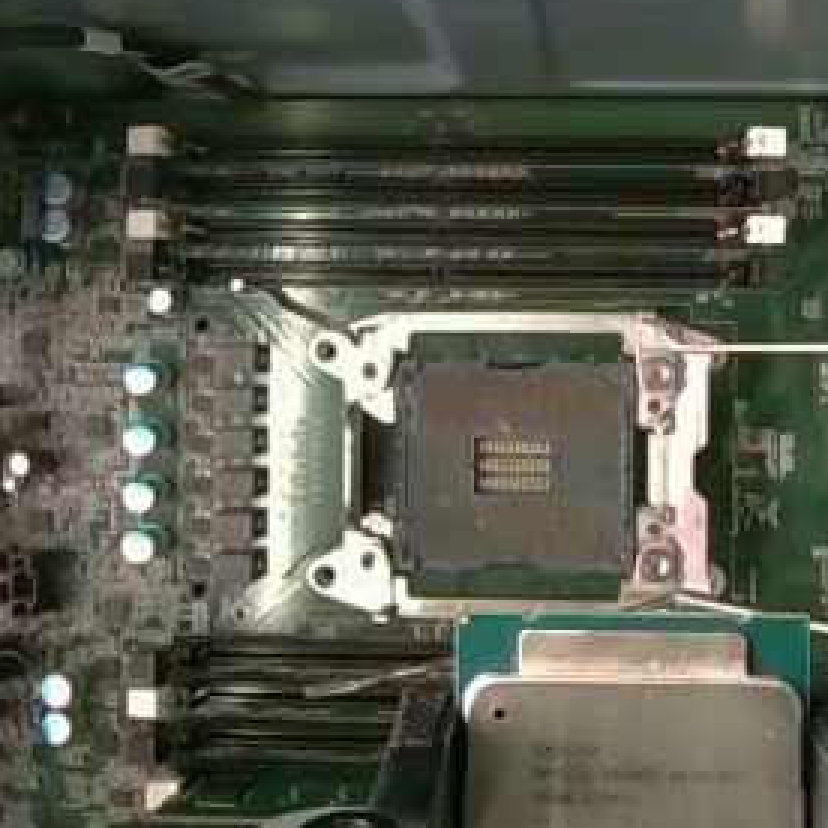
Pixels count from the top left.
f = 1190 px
Operator: Need the farther of the green motherboard and the cpu from the camera.
Robot: green motherboard
Operator: Planning a pinch grasp on the dark square socket: how wide is it, in centimeters? Number only.
Robot: 5.7
Operator: What distance separates the dark square socket from the camera, in centimeters? Number only.
Robot: 29.5
